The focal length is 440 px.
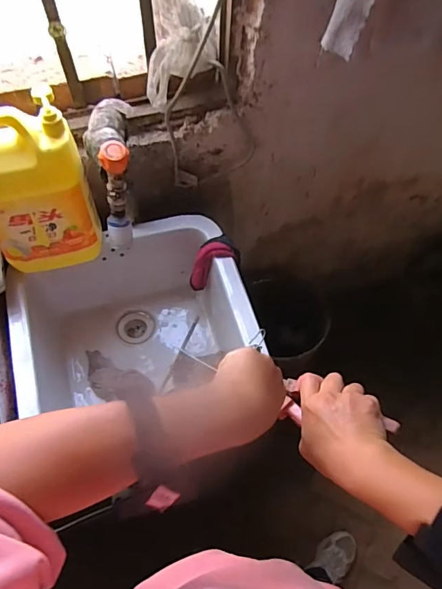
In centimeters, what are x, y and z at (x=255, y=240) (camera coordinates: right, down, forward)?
(9.1, -13.5, 122.6)

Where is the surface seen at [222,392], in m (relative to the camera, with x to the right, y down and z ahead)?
(0.001, 0.083, 0.356)

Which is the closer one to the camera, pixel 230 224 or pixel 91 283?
pixel 91 283

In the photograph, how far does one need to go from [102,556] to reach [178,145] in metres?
1.017

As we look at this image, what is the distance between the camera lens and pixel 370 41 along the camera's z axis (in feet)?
2.204

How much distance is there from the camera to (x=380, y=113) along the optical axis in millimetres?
943

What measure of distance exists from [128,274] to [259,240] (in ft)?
1.305

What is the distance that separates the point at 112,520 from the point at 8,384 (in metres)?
0.551

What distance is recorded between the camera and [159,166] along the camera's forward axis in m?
0.927

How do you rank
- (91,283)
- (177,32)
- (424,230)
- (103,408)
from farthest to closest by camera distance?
(424,230) → (91,283) → (177,32) → (103,408)

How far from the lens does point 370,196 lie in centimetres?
122.4

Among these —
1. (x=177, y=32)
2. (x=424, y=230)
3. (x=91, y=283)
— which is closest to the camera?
(x=177, y=32)

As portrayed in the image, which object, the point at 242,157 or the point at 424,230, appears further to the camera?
the point at 424,230

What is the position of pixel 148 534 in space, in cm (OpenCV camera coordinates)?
(-20.3, 66.9, 112.7)

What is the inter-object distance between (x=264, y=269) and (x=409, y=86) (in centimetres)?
57.8

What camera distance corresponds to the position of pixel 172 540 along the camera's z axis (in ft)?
3.777

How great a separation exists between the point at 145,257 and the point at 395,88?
1.906 feet

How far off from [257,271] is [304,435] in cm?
88.2

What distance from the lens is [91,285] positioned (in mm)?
972

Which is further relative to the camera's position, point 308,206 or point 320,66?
point 308,206

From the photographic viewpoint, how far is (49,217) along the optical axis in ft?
2.543

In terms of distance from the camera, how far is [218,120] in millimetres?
884

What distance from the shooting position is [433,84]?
3.035ft
